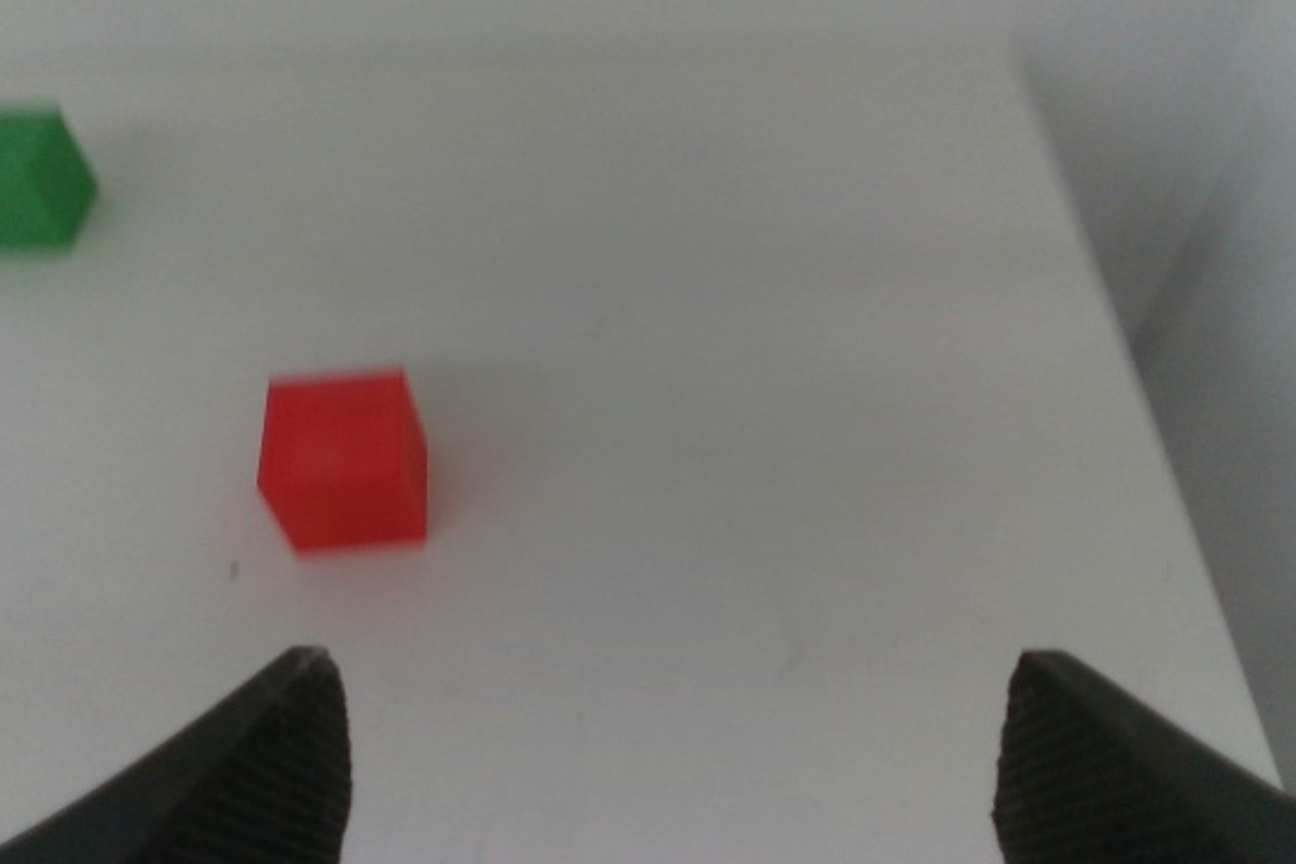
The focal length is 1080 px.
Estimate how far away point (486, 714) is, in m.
0.383
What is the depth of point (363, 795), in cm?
36.7
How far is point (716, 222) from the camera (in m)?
0.546
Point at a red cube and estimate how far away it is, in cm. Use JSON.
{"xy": [342, 454], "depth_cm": 39.3}
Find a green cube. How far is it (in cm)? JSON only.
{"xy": [6, 178], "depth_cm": 50.5}
